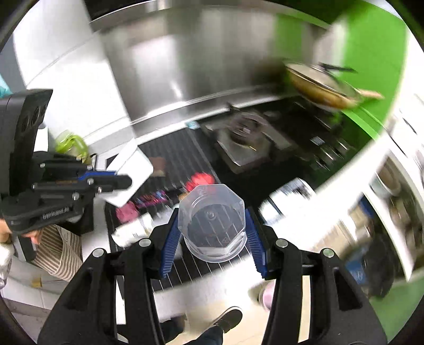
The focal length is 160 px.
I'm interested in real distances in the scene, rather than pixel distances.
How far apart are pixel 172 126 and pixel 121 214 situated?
0.352 metres

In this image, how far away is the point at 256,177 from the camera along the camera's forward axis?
0.379m

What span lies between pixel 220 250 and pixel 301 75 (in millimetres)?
569

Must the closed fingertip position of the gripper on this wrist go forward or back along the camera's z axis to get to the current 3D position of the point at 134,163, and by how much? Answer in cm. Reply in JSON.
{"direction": "forward", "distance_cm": 3.8}

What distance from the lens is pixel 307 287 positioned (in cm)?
21.6

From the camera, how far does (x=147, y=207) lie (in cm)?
35.3

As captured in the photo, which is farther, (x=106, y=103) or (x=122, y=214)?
(x=106, y=103)

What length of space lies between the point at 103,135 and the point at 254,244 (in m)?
0.573

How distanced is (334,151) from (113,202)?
0.578 m

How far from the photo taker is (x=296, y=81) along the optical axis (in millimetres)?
463

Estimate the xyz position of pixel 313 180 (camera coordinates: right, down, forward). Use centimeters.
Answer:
(25.9, 2.1, 35.9)

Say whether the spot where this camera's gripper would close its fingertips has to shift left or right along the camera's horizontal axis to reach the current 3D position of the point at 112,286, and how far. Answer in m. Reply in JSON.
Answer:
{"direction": "left", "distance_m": 0.047}

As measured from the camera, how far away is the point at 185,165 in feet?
1.395

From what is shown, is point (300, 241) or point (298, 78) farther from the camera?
point (298, 78)

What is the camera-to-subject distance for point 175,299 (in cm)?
22.8

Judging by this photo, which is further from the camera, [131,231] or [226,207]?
[131,231]

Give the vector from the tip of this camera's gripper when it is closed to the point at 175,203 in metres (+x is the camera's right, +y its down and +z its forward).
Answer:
(-0.082, 0.034, 0.228)

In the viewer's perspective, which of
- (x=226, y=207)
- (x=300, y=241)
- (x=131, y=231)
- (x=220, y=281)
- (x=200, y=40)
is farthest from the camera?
(x=200, y=40)

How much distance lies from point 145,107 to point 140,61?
0.157m

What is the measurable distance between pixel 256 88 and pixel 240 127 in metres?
0.273

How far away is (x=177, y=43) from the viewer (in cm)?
35.9

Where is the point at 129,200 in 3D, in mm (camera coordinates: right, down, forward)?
(-195, 68, 344)

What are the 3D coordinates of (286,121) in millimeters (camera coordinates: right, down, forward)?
(261, -179, 515)

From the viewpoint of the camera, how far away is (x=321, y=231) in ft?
0.930

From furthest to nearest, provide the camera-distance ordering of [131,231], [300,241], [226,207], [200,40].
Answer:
[200,40], [131,231], [300,241], [226,207]

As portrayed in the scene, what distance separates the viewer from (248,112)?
554 millimetres

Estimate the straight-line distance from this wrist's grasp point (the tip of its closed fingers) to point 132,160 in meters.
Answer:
0.109
